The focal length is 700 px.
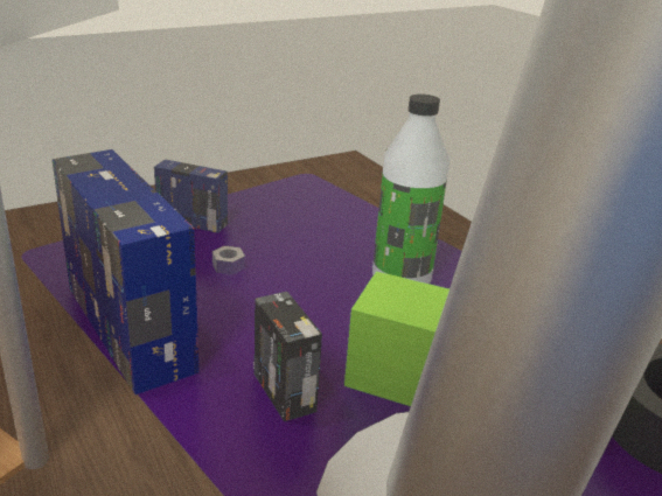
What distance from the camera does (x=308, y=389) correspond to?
1.854 feet

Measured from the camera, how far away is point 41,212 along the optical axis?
0.865 m

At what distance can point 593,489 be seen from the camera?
53.3cm

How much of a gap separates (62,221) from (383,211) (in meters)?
0.325

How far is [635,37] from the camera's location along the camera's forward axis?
21.0 centimetres

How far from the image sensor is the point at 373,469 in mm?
354

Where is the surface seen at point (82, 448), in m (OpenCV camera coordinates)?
(-0.192, 0.155, 0.528)

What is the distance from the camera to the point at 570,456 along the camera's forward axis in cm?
27.5

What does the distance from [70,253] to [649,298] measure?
562mm

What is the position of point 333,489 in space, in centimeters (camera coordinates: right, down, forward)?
(0.1, 12.8, 37.0)

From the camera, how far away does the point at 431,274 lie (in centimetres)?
77.4

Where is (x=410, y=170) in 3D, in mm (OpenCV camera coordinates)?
(78, -76, 695)

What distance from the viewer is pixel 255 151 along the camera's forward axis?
2.938 meters

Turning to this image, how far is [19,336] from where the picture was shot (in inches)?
17.82
